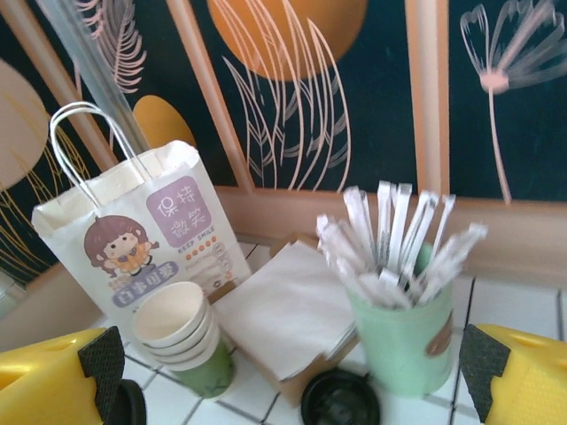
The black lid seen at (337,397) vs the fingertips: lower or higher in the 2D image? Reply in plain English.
In the 2D image, the black lid seen at (337,397) appears lower than the fingertips.
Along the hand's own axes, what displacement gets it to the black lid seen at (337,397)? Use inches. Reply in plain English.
In the gripper's own frame, the offset from the fingertips to the black lid seen at (337,397) is 2.4 inches right, 11.7 inches down and 7.9 inches forward.
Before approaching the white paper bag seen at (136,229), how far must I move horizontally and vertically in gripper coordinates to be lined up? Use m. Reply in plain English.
Aligning the claw with the white paper bag seen at (136,229) in gripper coordinates takes 0.191 metres left and 0.143 metres down.
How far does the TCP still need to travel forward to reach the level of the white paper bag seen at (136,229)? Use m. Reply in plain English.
The along-axis distance from the fingertips to the white paper bag seen at (136,229) works out to 0.324 metres.
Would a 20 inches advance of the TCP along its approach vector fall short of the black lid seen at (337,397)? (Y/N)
N
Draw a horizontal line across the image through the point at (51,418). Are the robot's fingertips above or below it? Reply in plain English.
The robot's fingertips appear above the point at (51,418) in the image.
